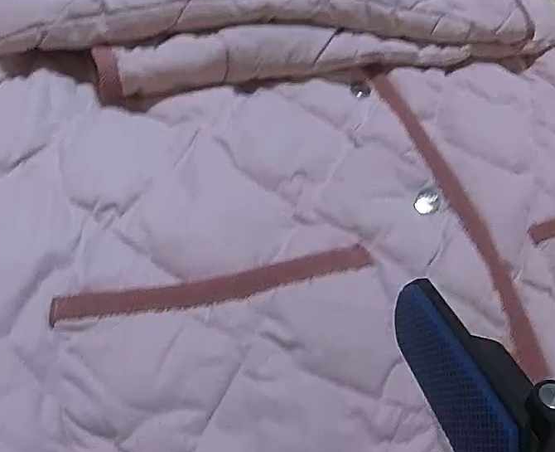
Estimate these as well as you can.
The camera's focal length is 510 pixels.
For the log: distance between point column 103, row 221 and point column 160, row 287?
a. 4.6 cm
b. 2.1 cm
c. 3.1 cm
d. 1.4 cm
a.
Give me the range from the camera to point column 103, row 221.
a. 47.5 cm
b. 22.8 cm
b.
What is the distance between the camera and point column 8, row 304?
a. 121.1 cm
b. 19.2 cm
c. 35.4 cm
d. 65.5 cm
b.
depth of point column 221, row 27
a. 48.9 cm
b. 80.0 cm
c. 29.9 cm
c.
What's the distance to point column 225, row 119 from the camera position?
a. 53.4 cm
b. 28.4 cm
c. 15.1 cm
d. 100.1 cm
b.
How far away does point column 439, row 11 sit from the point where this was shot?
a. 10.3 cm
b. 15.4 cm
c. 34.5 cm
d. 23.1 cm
c.
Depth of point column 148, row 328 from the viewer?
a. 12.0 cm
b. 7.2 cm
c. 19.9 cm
c.
